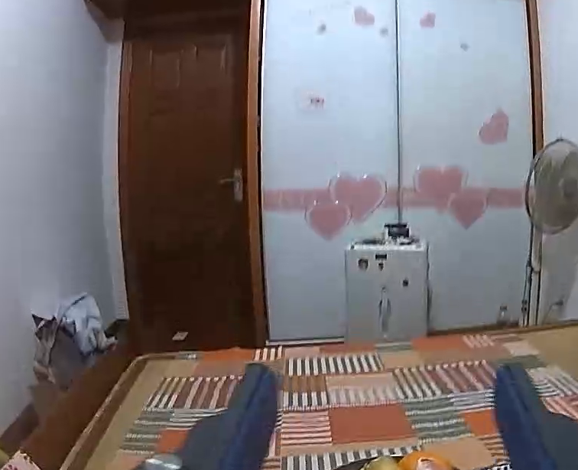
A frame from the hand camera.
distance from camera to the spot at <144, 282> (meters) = 2.969
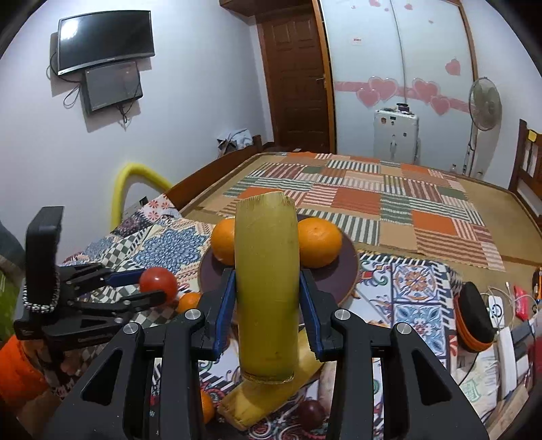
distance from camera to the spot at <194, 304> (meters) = 0.198
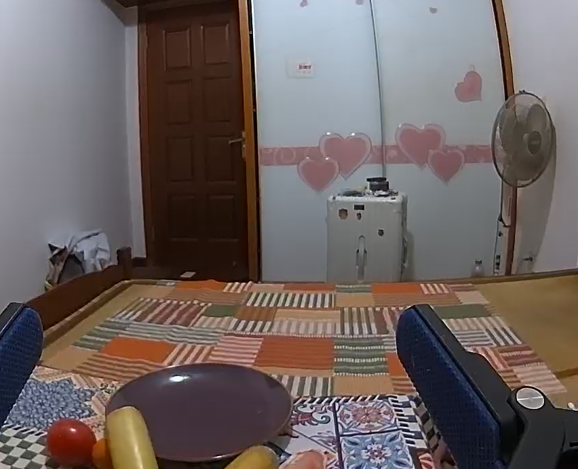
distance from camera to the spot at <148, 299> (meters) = 1.360
